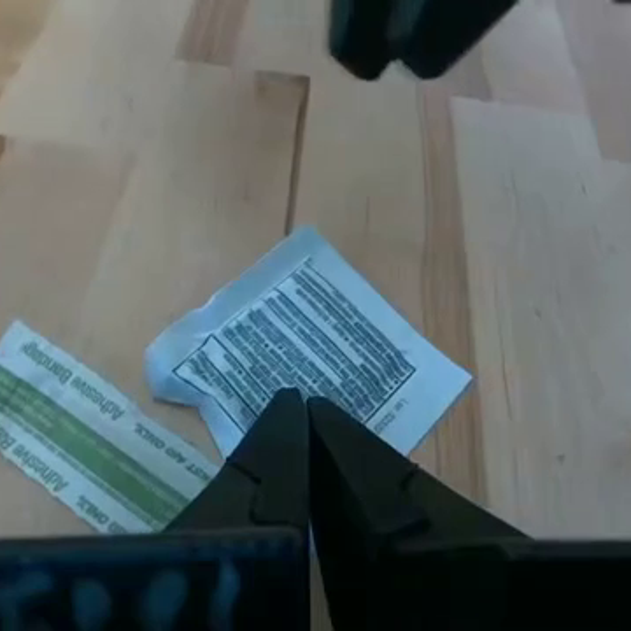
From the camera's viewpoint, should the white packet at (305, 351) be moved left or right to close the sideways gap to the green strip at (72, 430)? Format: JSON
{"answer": "left"}
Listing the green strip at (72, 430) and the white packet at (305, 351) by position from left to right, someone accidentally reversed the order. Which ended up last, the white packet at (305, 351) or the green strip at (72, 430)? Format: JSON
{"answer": "the green strip"}
